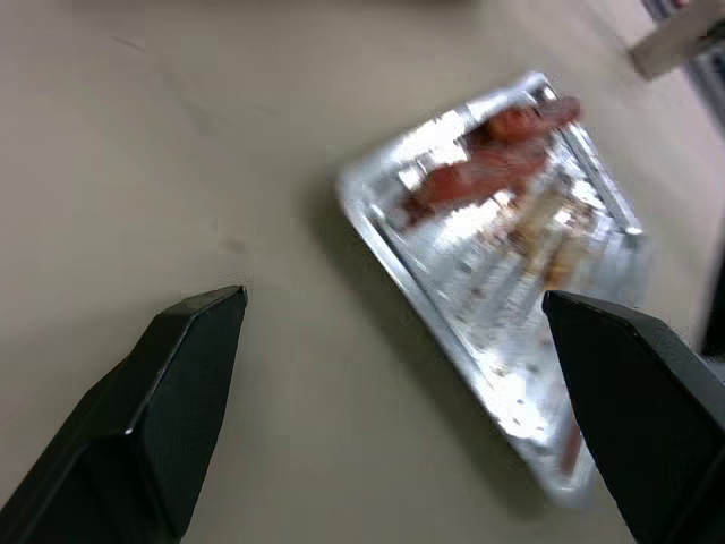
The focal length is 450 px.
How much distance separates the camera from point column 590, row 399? Looks like 8.0 cm.
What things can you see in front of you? I can see a shiny metal tray with reddish, sausage-like food and some browned bits on it, a pale surface, a beige object at the upper right, and my two dark gripper fingers.
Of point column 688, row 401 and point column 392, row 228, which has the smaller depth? That's point column 688, row 401.
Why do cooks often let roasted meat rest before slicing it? Resting helps the meat hold on to its juices, so less runs out when it is cut.
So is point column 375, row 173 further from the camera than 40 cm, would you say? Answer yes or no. no
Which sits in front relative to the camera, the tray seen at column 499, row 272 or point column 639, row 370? Point column 639, row 370, I think.
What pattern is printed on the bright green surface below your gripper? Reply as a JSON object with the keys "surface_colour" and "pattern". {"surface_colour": "pale beige-grey, not bright green", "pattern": "no printed pattern, just plain with a few faint marks"}
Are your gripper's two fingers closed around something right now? No, they are apart with nothing held between them.
